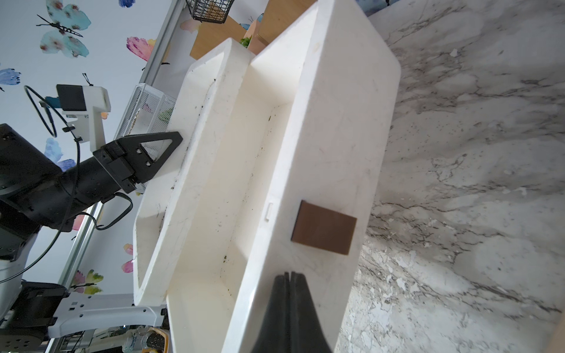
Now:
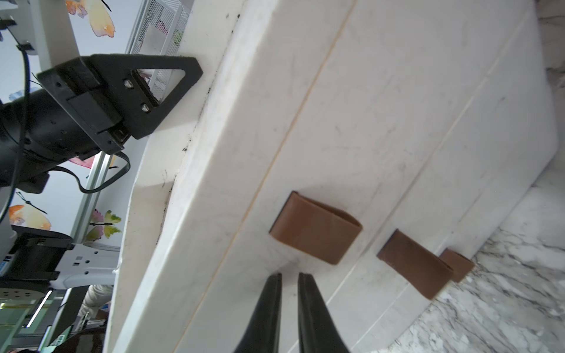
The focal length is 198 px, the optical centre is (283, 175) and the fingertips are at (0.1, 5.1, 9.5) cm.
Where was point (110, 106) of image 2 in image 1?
[128, 165]
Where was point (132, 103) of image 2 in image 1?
[140, 162]
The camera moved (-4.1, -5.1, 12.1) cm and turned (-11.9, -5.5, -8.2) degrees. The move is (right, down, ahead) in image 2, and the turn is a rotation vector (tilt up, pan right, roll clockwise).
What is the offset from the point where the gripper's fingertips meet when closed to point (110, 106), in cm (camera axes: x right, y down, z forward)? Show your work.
Same point in image 1: (128, 165)
Lens distortion: small
Without the rotation = (128, 165) rotated by (11.9, 5.5, 8.2) degrees = (157, 104)
Parallax in x = 157 − 110 = 47 px
Pixels from centre = 157 − 283 = -126 px
Depth = (focal length × move right − pixels from centre × move ahead) ÷ parallax = (198 × (-4.1) − (-126) × 12.1) ÷ 47 = (-811.8 − (-1524.6)) ÷ 47 = 712.8 ÷ 47 = 15.2 cm
Right of the camera ≈ -13.4 cm
Down from the camera ≈ -4.9 cm
From the fingertips = (right, down, depth) − fingertips = (-13.4, -4.9, 15.2) − (0.1, 5.1, 9.5) = (-13.5, -10.0, 5.7) cm
Would closing now pinch that exact spot? no
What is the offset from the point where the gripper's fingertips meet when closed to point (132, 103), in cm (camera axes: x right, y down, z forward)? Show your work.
Same point in image 1: (140, 162)
Lens distortion: small
Without the rotation = (140, 162) rotated by (11.9, 5.5, 8.2) degrees = (168, 103)
Parallax in x = 168 − 132 = 36 px
Pixels from centre = 168 − 283 = -115 px
Depth = (focal length × move right − pixels from centre × move ahead) ÷ parallax = (198 × (-4.1) − (-115) × 12.1) ÷ 36 = (-811.8 − (-1391.5)) ÷ 36 = 579.7 ÷ 36 = 16.1 cm
Right of the camera ≈ -12.4 cm
Down from the camera ≈ -5.4 cm
From the fingertips = (right, down, depth) − fingertips = (-12.4, -5.4, 16.1) − (0.1, 5.1, 9.5) = (-12.5, -10.5, 6.6) cm
Would closing now pinch that exact spot? no
